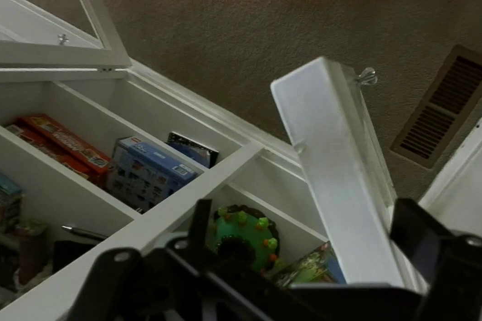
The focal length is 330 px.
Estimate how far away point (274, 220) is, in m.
0.77
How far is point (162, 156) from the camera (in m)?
0.80
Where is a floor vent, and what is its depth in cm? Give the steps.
Pixel: (446, 106)
Endpoints: (425, 92), (465, 120)
Span in the image = sqrt((465 - 425)^2 + (120 - 92)^2) = 49 px
True span ≈ 13.8 cm
Distance from the camera = focal length * true span / span in the image = 330 * 13.8 / 49 = 92.9 cm
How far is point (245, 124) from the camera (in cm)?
113.4
